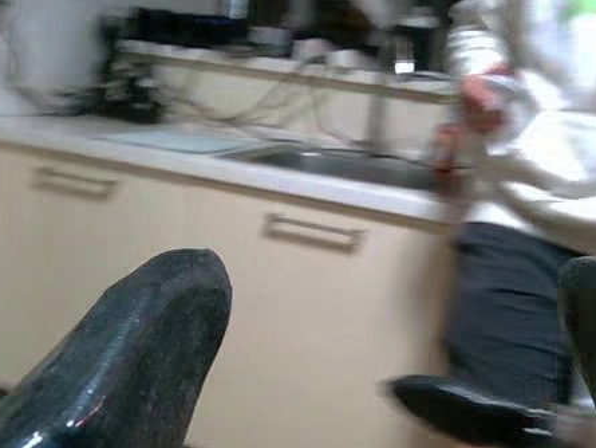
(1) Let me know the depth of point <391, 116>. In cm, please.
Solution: It's 120.0 cm away.
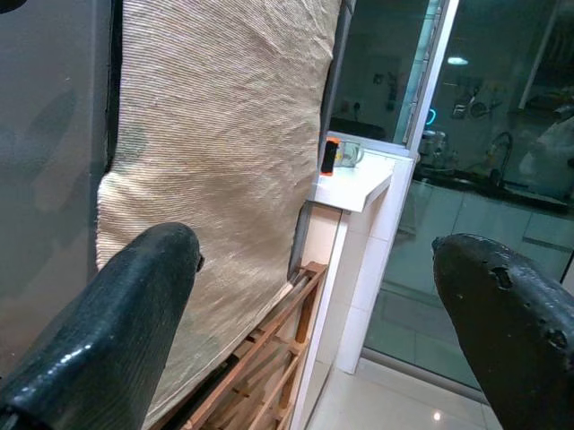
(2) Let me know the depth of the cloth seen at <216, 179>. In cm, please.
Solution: It's 27.8 cm away.
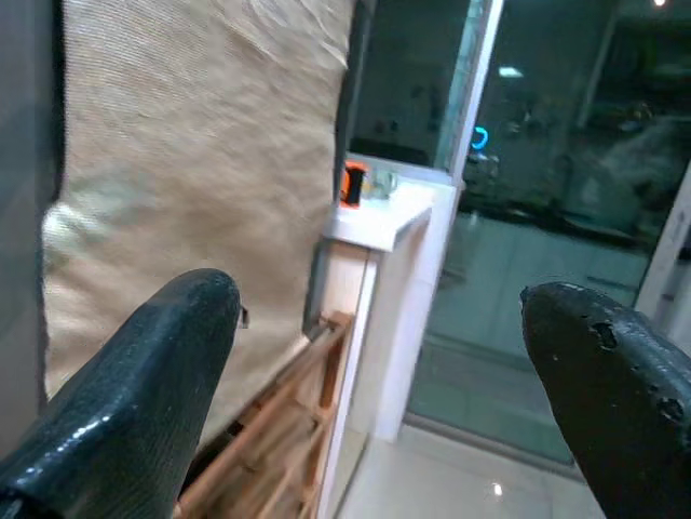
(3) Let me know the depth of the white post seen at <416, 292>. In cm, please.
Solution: It's 112.0 cm away.
